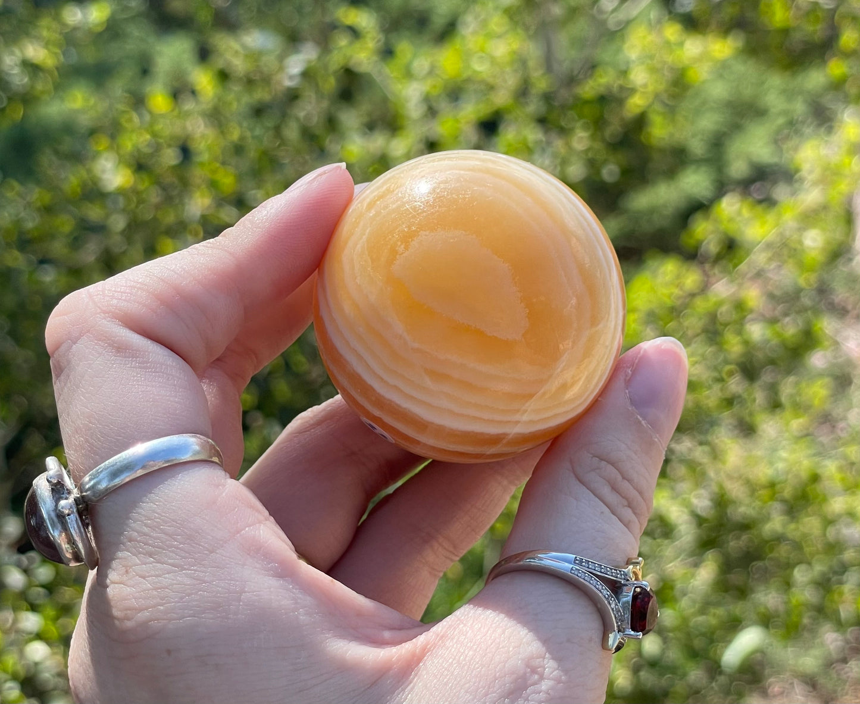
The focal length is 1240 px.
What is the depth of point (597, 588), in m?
0.197
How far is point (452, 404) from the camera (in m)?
0.207
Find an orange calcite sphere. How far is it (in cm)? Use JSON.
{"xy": [469, 306], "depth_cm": 20.3}
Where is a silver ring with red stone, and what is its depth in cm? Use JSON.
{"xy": [74, 502], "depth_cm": 19.6}
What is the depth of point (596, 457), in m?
0.211
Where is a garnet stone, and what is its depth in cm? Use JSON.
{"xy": [38, 529], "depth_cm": 19.9}
